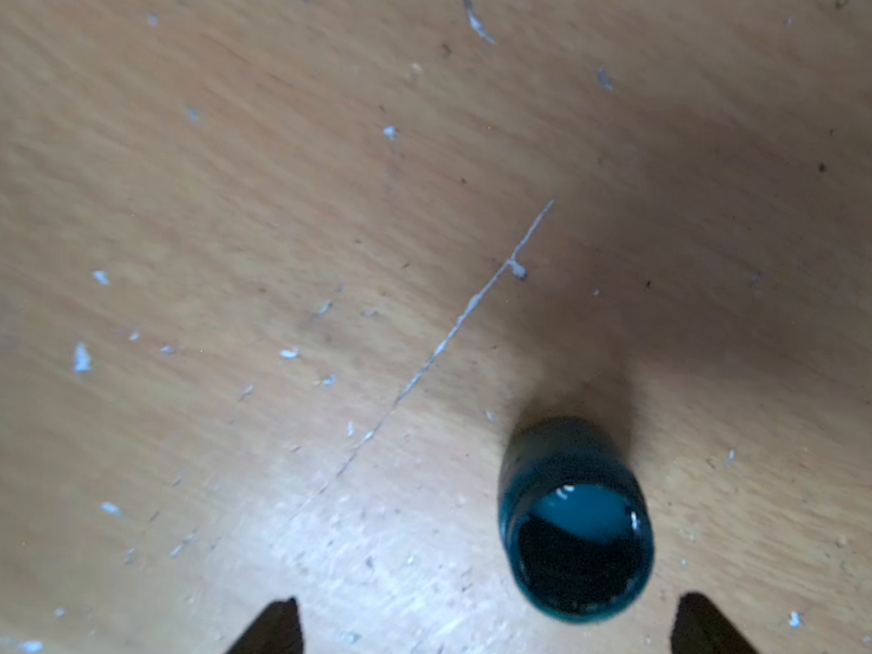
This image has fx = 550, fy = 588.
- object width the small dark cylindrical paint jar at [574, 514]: 0.029 metres.
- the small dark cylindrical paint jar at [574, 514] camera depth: 0.114 metres.
